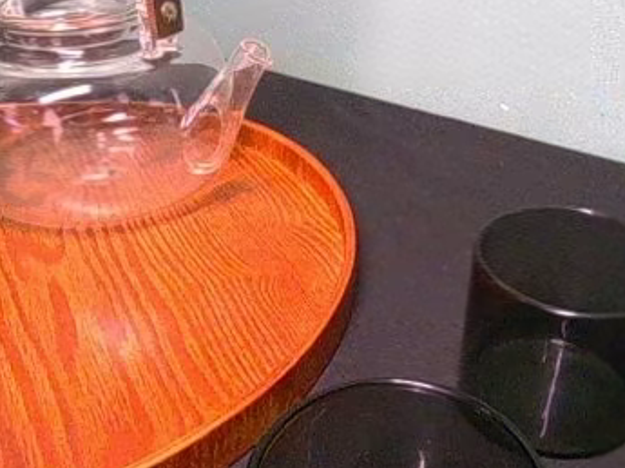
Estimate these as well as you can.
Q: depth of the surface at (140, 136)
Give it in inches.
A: From the lens, the surface at (140, 136) is about 12.9 in away.
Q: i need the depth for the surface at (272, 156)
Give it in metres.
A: The surface at (272, 156) lies at roughly 0.416 m from the camera.
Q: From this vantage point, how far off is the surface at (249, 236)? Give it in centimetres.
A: The estimated depth of the surface at (249, 236) from the camera is 34.5 cm.
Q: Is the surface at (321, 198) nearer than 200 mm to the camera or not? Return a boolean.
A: False
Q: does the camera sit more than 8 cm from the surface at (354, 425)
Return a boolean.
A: True
